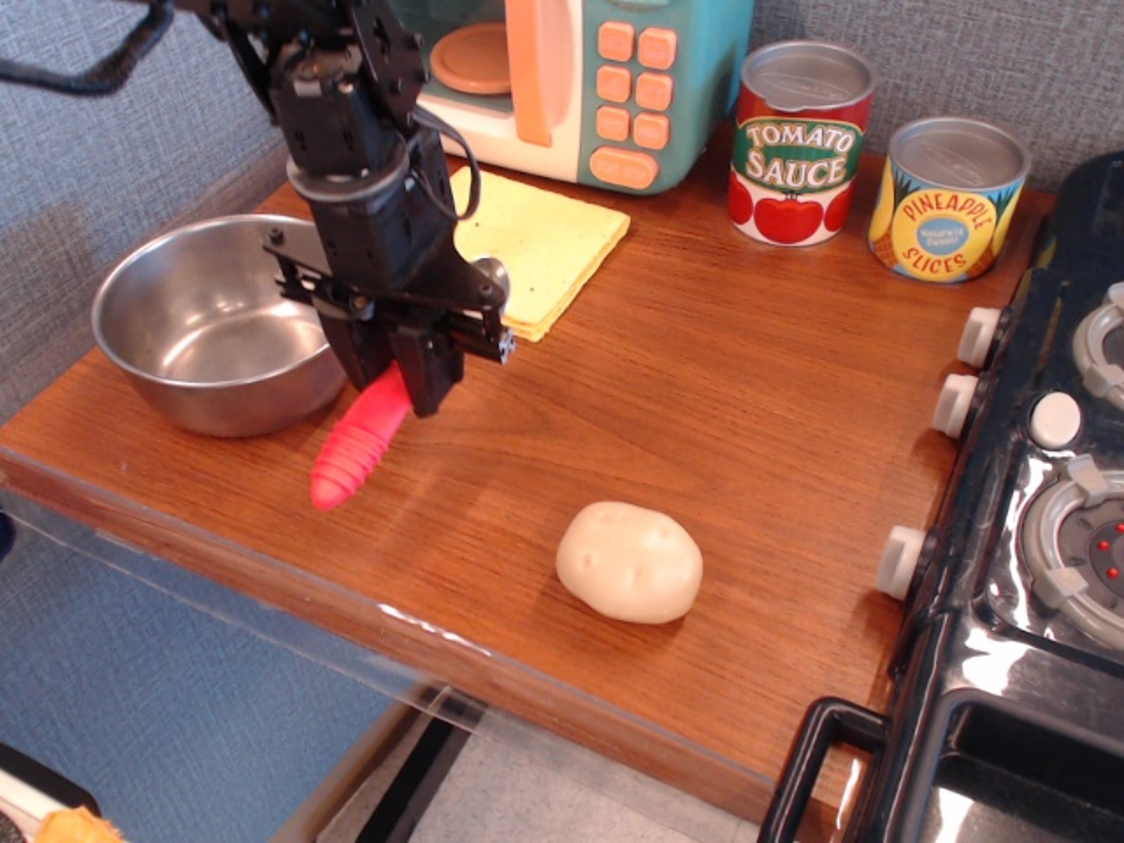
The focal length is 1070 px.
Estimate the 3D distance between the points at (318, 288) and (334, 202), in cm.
6.5
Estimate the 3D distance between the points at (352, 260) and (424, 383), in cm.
5.5
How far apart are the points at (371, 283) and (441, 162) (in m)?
0.050
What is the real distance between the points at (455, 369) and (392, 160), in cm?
10.2
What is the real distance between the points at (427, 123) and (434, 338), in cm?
7.4
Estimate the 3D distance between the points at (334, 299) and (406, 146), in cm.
6.9
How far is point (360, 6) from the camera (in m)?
0.301
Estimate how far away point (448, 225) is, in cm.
39.4
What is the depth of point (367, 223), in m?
0.353
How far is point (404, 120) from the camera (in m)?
0.341
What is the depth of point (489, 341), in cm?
37.9
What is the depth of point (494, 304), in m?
0.365
